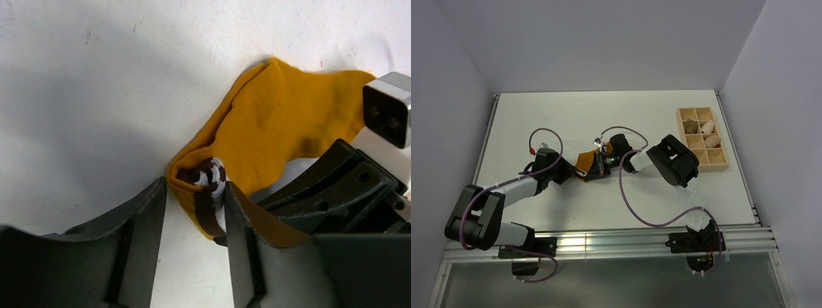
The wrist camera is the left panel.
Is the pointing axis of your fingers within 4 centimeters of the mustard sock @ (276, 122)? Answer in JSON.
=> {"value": false}
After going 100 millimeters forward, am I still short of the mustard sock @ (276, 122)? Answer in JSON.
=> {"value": false}
